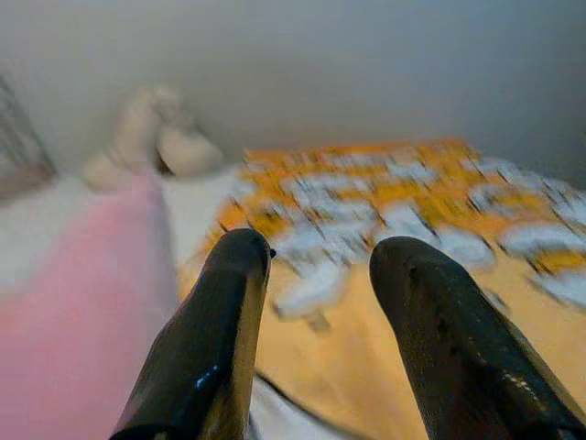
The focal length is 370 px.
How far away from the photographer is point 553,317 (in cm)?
41.5

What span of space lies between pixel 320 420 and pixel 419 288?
0.934ft

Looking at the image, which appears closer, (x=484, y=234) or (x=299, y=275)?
(x=299, y=275)

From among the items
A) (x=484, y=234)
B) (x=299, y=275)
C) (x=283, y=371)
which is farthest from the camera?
(x=484, y=234)

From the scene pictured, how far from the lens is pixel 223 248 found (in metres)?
0.088

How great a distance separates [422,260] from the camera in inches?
3.20

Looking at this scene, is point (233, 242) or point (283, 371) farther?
point (283, 371)

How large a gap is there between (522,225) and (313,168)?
2.098 feet

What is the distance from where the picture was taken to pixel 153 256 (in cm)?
31.6

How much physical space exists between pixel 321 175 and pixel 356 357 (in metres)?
0.791

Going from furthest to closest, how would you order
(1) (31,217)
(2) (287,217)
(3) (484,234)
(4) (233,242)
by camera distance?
(1) (31,217)
(2) (287,217)
(3) (484,234)
(4) (233,242)

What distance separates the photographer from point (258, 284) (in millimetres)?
87

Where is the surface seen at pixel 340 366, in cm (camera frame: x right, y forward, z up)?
(4.3, 33.3, -13.3)

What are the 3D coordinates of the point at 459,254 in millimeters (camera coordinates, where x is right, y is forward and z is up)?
(256, 570, -57)

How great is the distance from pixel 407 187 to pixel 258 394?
0.677m

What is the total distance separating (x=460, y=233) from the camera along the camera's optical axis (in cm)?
63.9

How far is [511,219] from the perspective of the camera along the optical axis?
0.666 metres

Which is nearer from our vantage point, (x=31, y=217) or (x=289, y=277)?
(x=289, y=277)

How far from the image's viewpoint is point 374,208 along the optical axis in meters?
0.798

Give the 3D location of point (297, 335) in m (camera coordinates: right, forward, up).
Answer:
(0.005, 0.390, -0.123)

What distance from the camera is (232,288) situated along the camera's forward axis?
0.070m

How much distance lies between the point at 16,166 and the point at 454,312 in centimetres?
157.4

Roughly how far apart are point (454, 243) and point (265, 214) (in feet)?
1.244
